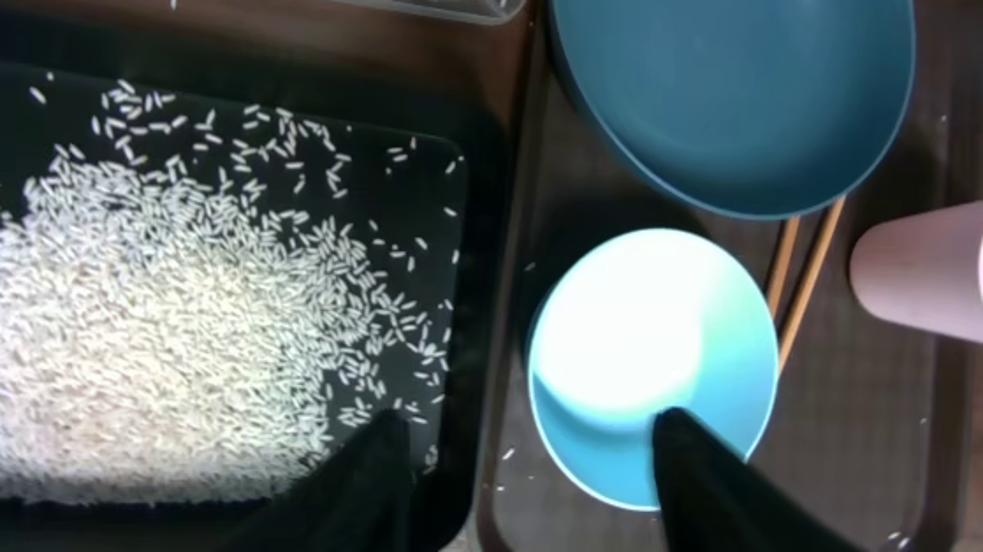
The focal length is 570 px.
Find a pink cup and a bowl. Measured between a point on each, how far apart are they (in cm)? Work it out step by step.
Pink cup: at (969, 269), depth ≈ 25.5 cm
Bowl: at (735, 50), depth ≈ 32.1 cm
Offset across the image ≈ 14.6 cm
Depth offset = 32.1 − 25.5 = 6.6 cm
Total distance = √(offset across the image² + depth offset²) = √(14.6² + 6.6²) = 16.0 cm
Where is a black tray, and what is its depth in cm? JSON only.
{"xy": [16, 44], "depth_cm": 22.2}
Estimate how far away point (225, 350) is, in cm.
23.8
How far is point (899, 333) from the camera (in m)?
0.35
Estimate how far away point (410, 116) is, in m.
0.26
